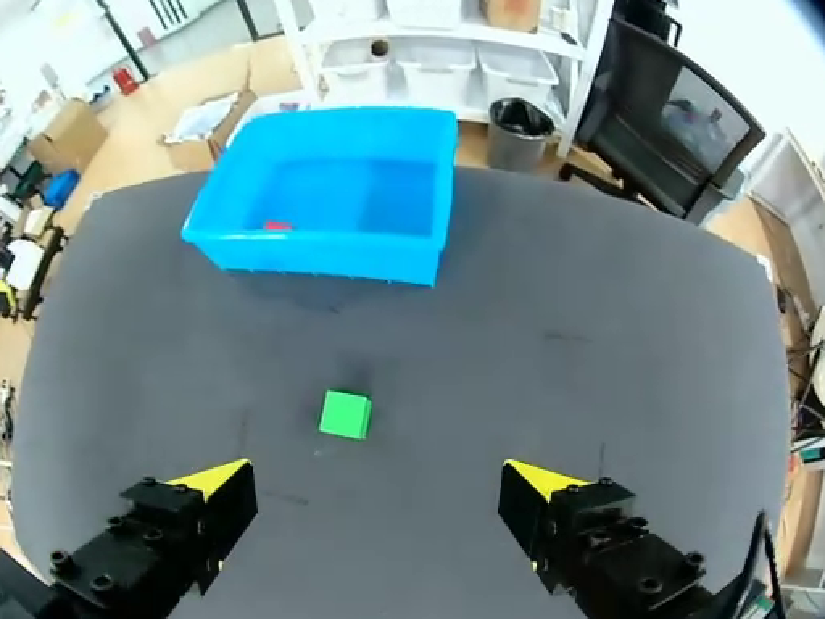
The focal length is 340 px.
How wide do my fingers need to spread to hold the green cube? around 3.4 centimeters
